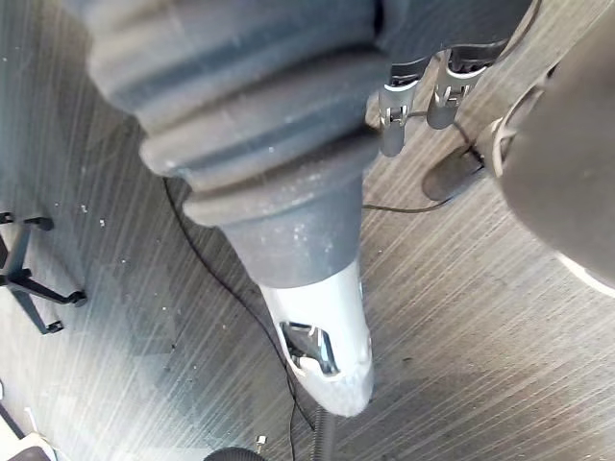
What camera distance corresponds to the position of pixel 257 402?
0.966m

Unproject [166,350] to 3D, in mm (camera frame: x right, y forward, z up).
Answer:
(-502, 1078, -399)

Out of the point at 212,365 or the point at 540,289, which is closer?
the point at 540,289

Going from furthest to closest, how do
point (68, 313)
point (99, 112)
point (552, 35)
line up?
point (68, 313)
point (99, 112)
point (552, 35)

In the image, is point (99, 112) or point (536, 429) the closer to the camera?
point (536, 429)

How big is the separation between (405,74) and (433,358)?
71.4cm

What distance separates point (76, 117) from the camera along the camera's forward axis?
3.082ft

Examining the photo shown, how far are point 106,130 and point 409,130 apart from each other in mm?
898

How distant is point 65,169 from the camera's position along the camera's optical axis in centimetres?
103.0

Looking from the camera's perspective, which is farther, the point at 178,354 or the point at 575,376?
the point at 178,354

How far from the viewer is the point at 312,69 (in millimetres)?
46

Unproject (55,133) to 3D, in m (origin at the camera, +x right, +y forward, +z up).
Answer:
(-0.866, 1.002, 0.387)

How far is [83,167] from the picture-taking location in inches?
38.92

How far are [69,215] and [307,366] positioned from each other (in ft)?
4.451

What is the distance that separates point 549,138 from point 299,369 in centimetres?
16.7

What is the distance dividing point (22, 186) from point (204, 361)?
1.046 m

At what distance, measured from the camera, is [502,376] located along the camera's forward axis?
65.6 cm

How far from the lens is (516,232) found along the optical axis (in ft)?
1.865

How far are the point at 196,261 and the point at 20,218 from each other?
967 mm

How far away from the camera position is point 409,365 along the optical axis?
0.730 meters

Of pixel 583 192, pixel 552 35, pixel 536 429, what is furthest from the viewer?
pixel 536 429

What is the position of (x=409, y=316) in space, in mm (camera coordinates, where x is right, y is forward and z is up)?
(261, 694, -176)

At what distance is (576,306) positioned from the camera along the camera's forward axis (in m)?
0.569
